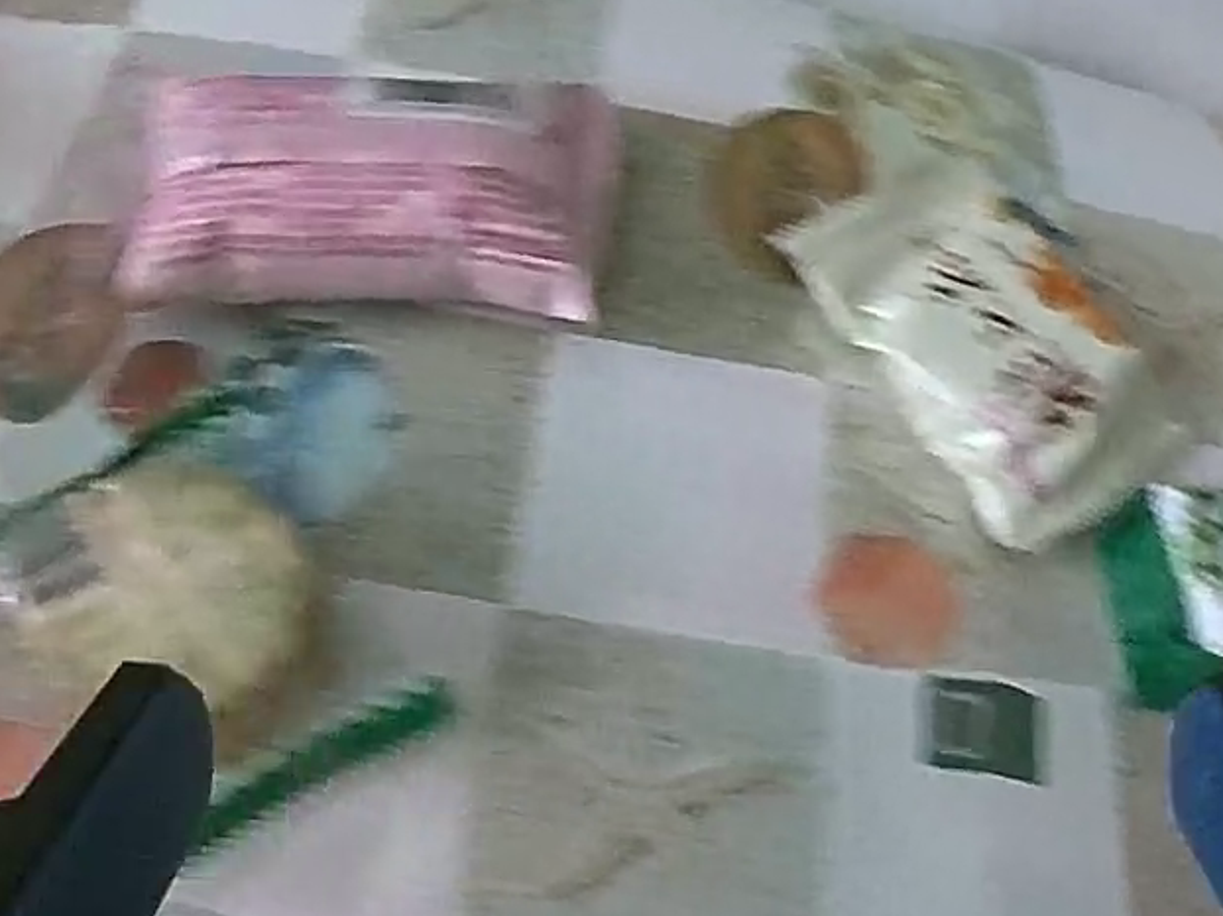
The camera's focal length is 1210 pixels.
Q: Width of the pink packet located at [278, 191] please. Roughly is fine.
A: 5 centimeters
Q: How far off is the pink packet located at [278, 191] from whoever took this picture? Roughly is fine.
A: 23 centimeters
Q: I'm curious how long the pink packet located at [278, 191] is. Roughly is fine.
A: 10 centimeters
